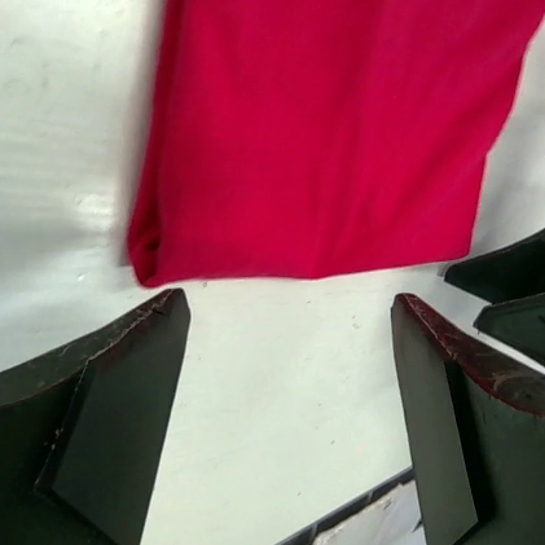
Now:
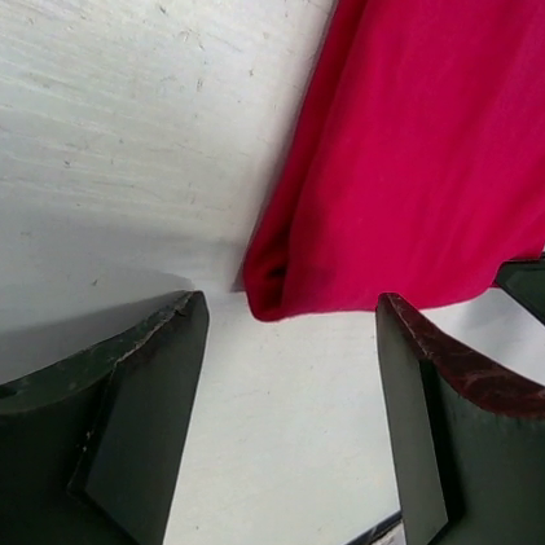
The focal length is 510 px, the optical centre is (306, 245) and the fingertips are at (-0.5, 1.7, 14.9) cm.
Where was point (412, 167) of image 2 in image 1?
[290, 135]
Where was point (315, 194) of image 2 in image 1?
[174, 175]
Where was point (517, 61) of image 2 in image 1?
[385, 26]
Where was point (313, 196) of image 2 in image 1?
[173, 177]
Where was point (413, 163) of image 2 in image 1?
[290, 132]
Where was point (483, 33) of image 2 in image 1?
[338, 3]
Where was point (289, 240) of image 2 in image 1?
[158, 217]
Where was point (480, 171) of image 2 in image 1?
[379, 134]
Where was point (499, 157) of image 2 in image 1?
[399, 119]
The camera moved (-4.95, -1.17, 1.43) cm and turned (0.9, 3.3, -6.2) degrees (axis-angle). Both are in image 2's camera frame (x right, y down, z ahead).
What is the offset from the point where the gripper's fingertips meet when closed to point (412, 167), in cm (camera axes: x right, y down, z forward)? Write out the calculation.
In image 1: (290, 135)
Lens distortion: small
With the camera's turn undone = (290, 135) rotated by (-0.9, -3.3, 6.2) degrees = (272, 140)
Parallax in x = 272 - 412 = -140 px
Pixels from centre = 272 - 306 = -34 px
Depth = (focal length × move right - pixels from centre × move ahead) / parallax = (510 × (-4.95) - (-34) × 1.43) / (-140) = (-2524.5 - (-48.62)) / (-140) = -2475.88 / (-140) = 17.7 cm
Right of the camera = (x - centre x) × depth / focal length = (412 - 306) × 17.7 / 510 = 3.7 cm
Down from the camera = (y - centre y) × depth / focal length = (167 - 245) × 17.7 / 510 = -2.7 cm
Offset = (right, down, depth) - fingertips = (3.7, -2.7, 17.7) - (-0.5, 1.7, 14.9) = (4.2, -4.4, 2.8) cm
If I closed now, would that point be between the fingertips? no
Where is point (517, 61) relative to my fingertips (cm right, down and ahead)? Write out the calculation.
In image 1: (385, 26)
Lens distortion: small
With the camera's turn undone = (385, 26) rotated by (-0.9, -3.3, 6.2) degrees = (377, 45)
Parallax in x = 377 - 517 = -140 px
Pixels from centre = 377 - 306 = 71 px
Depth = (focal length × move right - pixels from centre × move ahead) / parallax = (510 × (-4.95) - 71 × 1.43) / (-140) = (-2524.5 - 101.53) / (-140) = -2626.03 / (-140) = 18.8 cm
Right of the camera = (x - centre x) × depth / focal length = (517 - 306) × 18.8 / 510 = 7.8 cm
Down from the camera = (y - centre y) × depth / focal length = (61 - 245) × 18.8 / 510 = -6.8 cm
Offset = (right, down, depth) - fingertips = (7.8, -6.8, 18.8) - (-0.5, 1.7, 14.9) = (8.3, -8.5, 3.9) cm
If I closed now, would that point be between the fingertips? no
